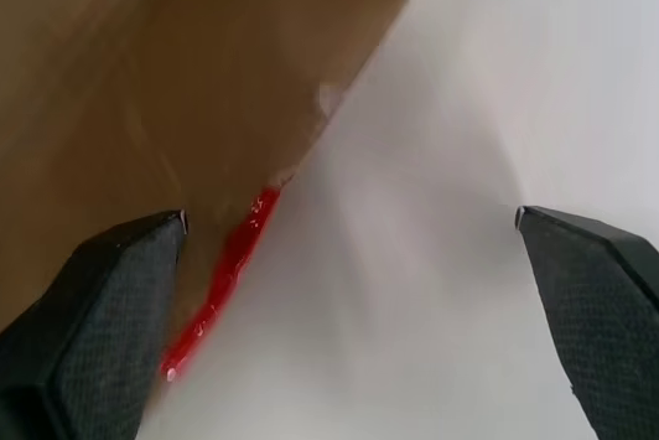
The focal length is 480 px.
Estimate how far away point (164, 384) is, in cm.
9.4
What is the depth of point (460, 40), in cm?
11.7
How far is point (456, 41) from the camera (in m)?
0.117
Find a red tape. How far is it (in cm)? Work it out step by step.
Location: (242, 241)
Endpoints: (168, 380), (270, 189)
Apparent size = √((270 - 168)² + (380 - 189)²) = 217 px
True size ≈ 4.4 cm
Distance = focal length · true size / apparent size = 480 · 4.4 / 217 = 9.7 cm
